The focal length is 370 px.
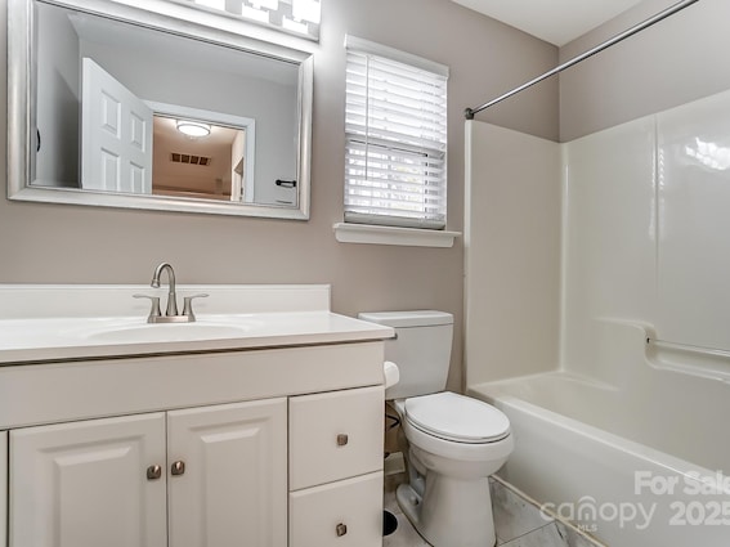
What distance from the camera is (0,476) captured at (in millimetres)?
743

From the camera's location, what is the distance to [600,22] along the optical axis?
2154 mm

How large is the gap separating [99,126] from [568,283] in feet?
8.14

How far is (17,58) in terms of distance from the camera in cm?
112

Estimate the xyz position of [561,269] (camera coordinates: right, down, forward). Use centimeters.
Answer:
(123, -2, 233)

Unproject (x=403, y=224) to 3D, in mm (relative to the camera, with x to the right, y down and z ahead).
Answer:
(188, -241, 1813)

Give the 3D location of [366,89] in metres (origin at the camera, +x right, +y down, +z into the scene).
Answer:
(0.00, -0.87, 1.73)

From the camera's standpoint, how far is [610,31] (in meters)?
2.13

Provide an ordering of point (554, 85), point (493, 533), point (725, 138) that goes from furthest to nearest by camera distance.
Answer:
point (554, 85), point (725, 138), point (493, 533)

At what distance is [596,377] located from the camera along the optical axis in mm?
2111

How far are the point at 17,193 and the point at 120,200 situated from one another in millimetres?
277

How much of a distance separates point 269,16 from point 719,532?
2279 mm

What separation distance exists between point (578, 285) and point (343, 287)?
150 centimetres

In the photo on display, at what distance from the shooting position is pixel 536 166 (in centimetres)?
222

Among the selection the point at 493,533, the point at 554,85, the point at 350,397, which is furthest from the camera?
the point at 554,85

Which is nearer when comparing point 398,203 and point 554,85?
point 398,203

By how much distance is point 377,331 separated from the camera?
114 cm

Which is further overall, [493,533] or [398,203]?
[398,203]

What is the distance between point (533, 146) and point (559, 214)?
45 cm

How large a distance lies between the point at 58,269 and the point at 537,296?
231cm

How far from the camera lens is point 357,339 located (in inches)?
43.6

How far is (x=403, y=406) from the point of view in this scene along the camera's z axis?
151 cm

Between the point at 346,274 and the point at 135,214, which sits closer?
the point at 135,214
